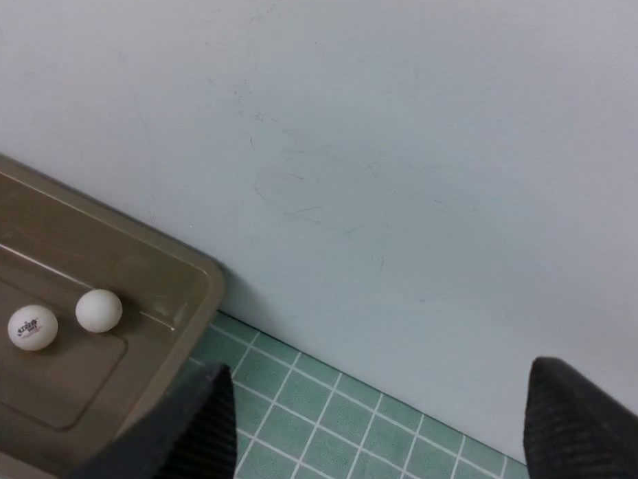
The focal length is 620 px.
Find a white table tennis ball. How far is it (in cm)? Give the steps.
Location: (32, 326)
Opposite edges: (32, 305), (32, 350)
Apparent size = 350 - 305 = 45 px
Real size ≈ 4.0 cm
Depth = focal length × real size / apparent size = 620 × 4.0 / 45 = 55.1 cm
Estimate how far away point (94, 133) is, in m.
0.514
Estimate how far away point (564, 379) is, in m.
0.104
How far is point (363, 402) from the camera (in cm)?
64.0
